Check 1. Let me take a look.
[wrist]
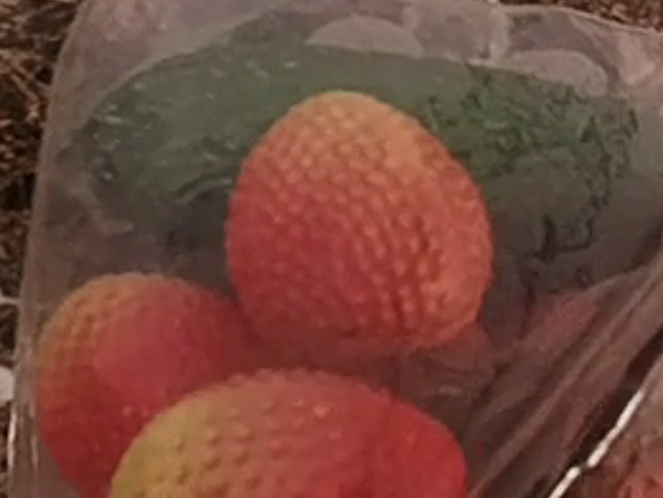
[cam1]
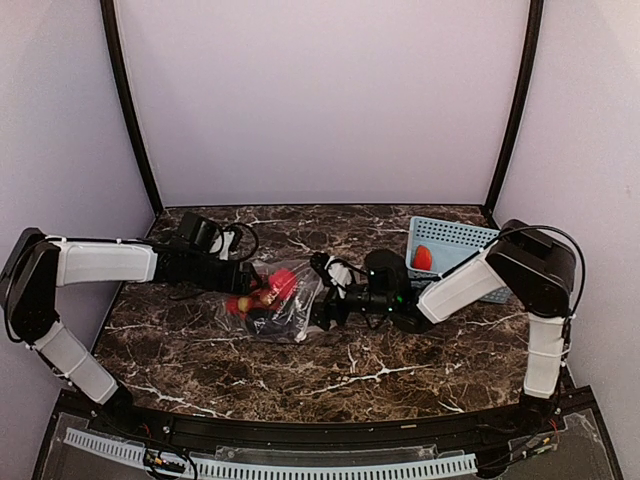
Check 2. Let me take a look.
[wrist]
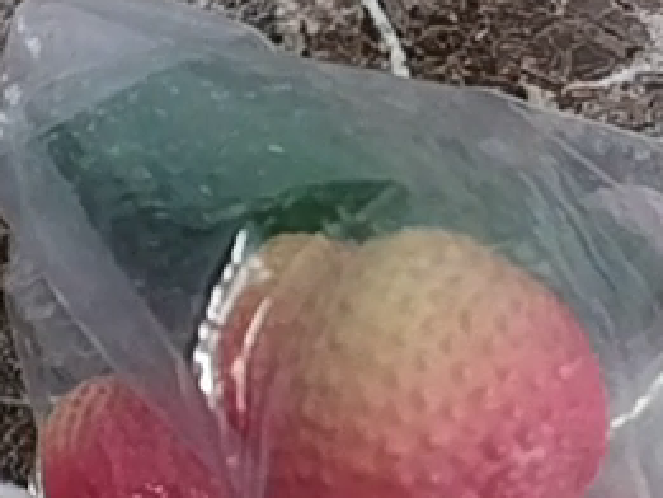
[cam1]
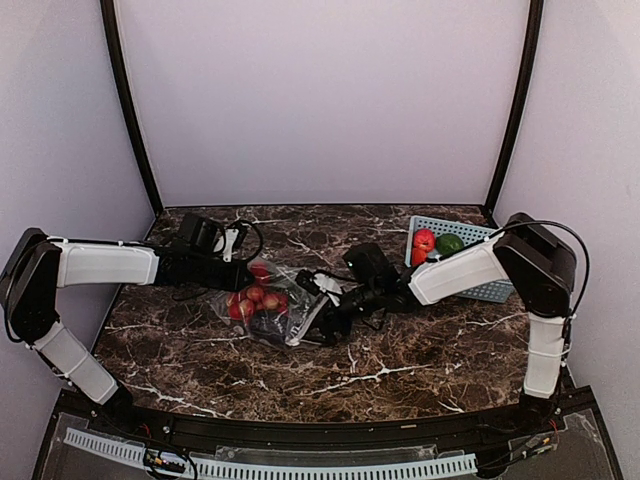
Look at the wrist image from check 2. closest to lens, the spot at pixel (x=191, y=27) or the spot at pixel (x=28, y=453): The spot at pixel (x=28, y=453)
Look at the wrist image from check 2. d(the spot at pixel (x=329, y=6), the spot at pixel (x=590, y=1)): 0.077 m
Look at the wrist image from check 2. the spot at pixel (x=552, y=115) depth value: 0.215 m
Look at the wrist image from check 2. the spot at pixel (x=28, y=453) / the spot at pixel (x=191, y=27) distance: 0.099 m
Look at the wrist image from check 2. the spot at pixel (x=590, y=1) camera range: 0.228 m
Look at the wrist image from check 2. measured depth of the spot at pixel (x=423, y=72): 0.208 m
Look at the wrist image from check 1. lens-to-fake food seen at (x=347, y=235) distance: 0.115 m
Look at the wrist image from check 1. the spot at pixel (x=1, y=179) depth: 0.164 m
